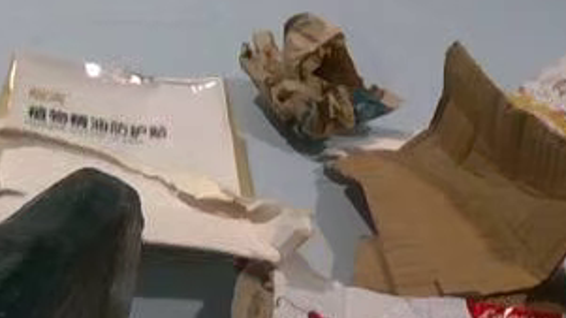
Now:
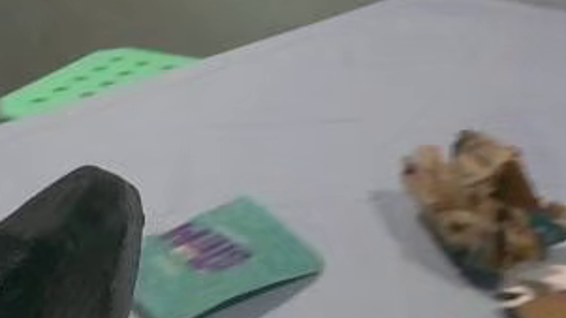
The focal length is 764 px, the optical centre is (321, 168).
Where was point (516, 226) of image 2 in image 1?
[338, 98]
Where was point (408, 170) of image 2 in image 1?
[246, 53]
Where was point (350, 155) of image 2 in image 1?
[196, 49]
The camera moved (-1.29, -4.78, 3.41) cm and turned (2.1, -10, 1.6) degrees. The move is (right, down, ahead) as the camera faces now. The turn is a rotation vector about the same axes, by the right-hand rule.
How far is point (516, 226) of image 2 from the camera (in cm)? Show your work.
Match in image 1: (338, 98)
Lens distortion: small
Corrected for the turn = (338, 98) rotated by (-2.1, 10, -1.6) degrees = (471, 123)
Parallax in y = 123 - 226 = -103 px
Pixels from centre = 123 - 168 = -45 px
Depth = (focal length * move down - pixels from centre * move ahead) / parallax = (764 * (-4.78) - (-45) * 3.41) / (-103) = (-3651.92 - (-153.45)) / (-103) = -3498.47 / (-103) = 34.0 cm
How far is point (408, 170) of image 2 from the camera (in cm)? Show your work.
Match in image 1: (246, 53)
Lens distortion: small
Corrected for the turn = (246, 53) rotated by (-2.1, 10, -1.6) degrees = (377, 82)
Parallax in y = 82 - 170 = -88 px
Pixels from centre = 82 - 168 = -86 px
Depth = (focal length * move down - pixels from centre * move ahead) / parallax = (764 * (-4.78) - (-86) * 3.41) / (-88) = (-3651.92 - (-293.26)) / (-88) = -3358.66 / (-88) = 38.2 cm
